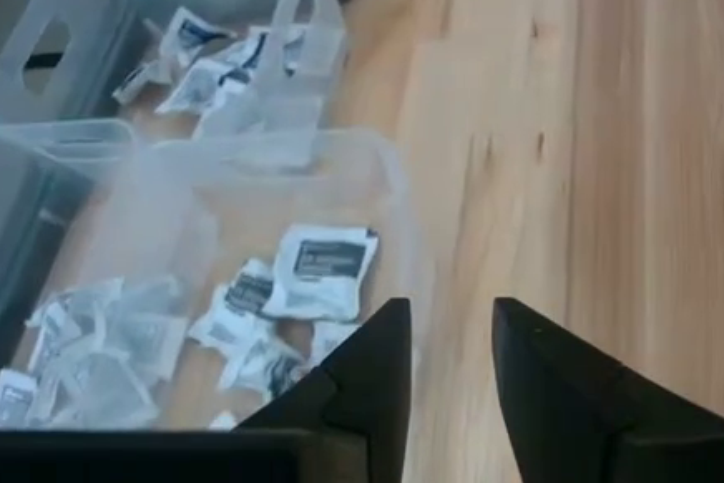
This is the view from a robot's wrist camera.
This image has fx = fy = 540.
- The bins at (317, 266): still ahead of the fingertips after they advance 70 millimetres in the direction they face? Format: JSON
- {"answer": true}
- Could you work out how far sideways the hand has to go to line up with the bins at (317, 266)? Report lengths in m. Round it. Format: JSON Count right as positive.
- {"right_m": -0.06}
